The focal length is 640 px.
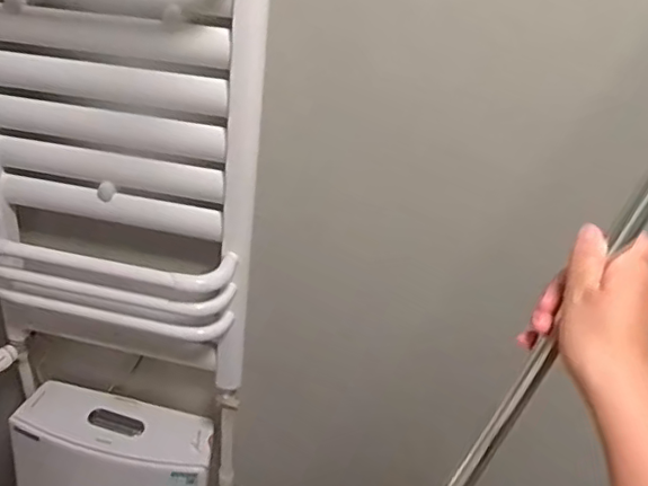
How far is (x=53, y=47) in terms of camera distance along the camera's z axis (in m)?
0.796

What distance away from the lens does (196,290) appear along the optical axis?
870mm

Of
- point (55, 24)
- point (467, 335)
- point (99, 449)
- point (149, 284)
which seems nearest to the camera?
point (55, 24)

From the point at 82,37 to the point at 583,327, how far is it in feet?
2.171

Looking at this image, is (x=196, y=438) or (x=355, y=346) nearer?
(x=196, y=438)

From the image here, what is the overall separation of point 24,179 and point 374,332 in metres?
0.757

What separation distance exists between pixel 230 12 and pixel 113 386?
0.748m

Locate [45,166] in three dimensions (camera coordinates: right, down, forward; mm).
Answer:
(-421, -115, 905)

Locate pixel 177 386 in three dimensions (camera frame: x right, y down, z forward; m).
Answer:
(-0.272, 0.261, 1.145)

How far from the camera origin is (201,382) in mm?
1140

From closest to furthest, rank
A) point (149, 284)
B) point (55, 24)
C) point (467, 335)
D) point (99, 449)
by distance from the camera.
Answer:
point (55, 24) < point (149, 284) < point (99, 449) < point (467, 335)

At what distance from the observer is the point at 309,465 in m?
1.355

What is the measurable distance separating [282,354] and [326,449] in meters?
0.211

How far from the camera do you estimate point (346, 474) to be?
1338 millimetres

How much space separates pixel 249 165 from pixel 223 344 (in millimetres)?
324

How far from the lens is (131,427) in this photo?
111.2cm

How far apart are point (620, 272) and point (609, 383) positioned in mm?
82

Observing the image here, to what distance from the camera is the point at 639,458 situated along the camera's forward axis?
0.414m

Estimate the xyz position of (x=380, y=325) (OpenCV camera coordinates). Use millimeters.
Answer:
(104, 166, 1343)

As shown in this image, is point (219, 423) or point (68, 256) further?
point (219, 423)

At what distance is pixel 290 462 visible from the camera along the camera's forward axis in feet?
4.466

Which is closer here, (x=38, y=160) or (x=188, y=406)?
(x=38, y=160)

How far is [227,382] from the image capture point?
1044mm
